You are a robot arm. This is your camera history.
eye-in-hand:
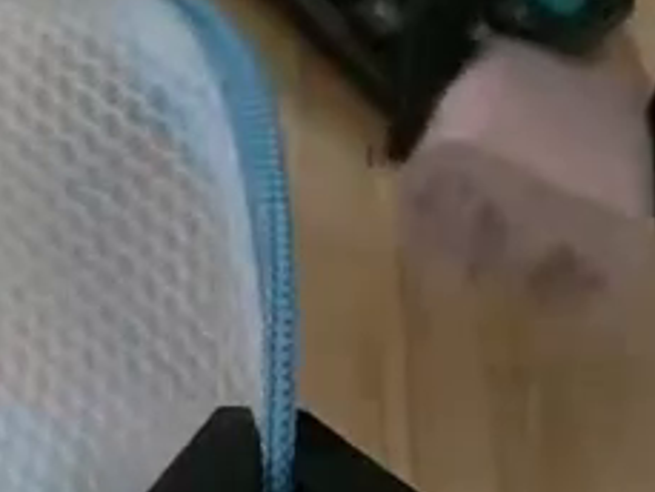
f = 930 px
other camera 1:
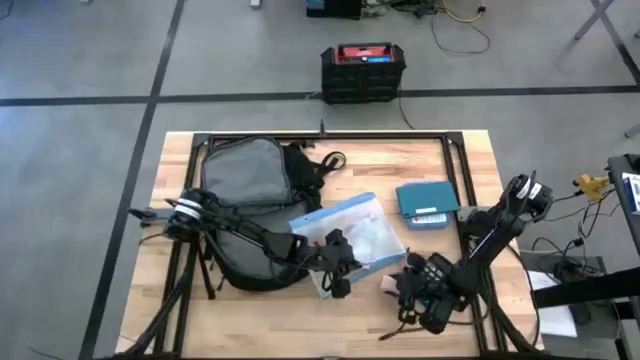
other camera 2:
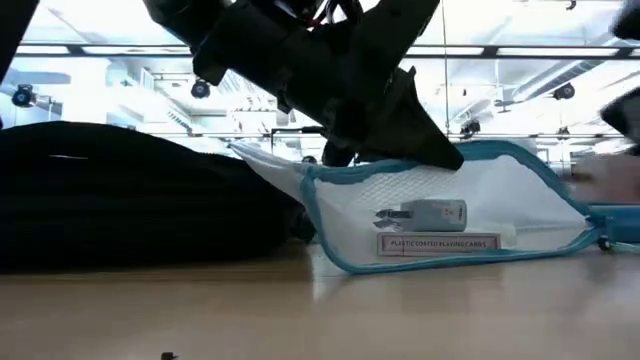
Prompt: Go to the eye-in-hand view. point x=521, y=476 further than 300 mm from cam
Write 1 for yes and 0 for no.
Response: 0

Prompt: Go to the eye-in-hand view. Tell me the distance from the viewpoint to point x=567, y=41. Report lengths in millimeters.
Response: 297 mm

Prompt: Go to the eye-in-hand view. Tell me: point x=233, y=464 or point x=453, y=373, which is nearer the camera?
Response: point x=233, y=464

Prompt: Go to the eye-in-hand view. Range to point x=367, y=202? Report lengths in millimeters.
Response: 243 mm

